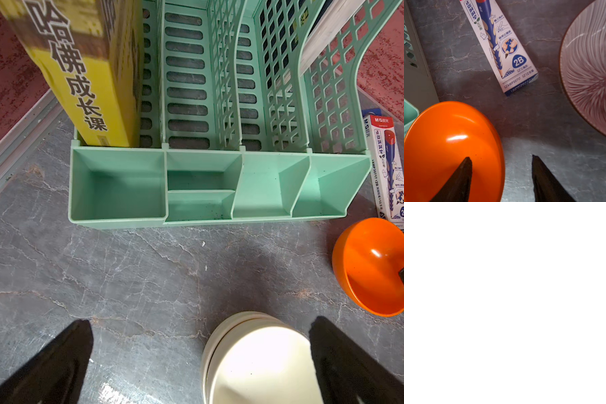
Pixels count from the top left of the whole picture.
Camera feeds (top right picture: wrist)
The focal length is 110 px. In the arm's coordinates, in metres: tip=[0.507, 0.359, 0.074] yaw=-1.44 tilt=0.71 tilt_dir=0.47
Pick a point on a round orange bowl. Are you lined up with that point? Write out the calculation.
Round orange bowl: at (448, 139)
Going straight down, the gripper lands at: (501, 161)
Error right in the image ≈ -0.073 m
Error up in the image ≈ 0.012 m
Image right, in the arm's axes = (cos(yaw), sin(yaw)) = (cos(-1.44), sin(-1.44)) = (0.130, -0.991)
Image up, in the arm's axes = (-sin(yaw), cos(yaw)) = (0.991, 0.130)
Move = error right × image right + error up × image up = -0.073 × (0.130, -0.991) + 0.012 × (0.991, 0.130) = (0.002, 0.074) m
Target = tip + move = (0.507, 0.359) + (0.002, 0.074) = (0.509, 0.433) m
Distance to move = √(0.002² + 0.074²) = 0.074 m
Lined up (within 0.02 m)? 0.074 ≥ 0.02, so no
